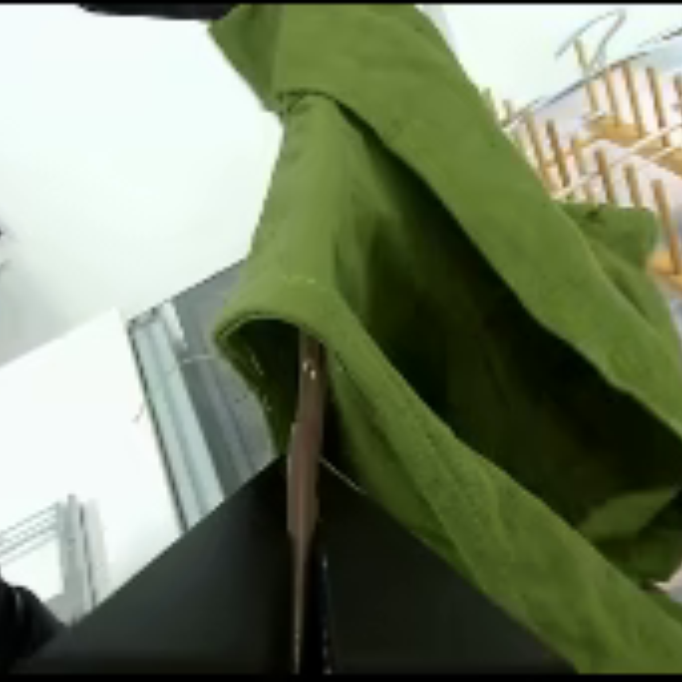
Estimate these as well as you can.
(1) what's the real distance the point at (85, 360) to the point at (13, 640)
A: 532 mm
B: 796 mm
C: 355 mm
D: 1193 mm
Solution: A
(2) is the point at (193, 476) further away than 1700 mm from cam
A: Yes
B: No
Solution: B
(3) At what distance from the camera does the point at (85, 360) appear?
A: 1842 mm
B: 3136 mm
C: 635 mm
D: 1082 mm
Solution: D
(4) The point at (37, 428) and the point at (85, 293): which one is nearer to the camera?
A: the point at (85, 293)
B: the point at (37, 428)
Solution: B
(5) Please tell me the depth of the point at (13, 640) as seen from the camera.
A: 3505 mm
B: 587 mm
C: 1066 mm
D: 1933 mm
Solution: B
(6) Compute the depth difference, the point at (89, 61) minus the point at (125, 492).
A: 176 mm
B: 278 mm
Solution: A
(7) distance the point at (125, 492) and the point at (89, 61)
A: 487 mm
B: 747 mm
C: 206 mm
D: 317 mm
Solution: A
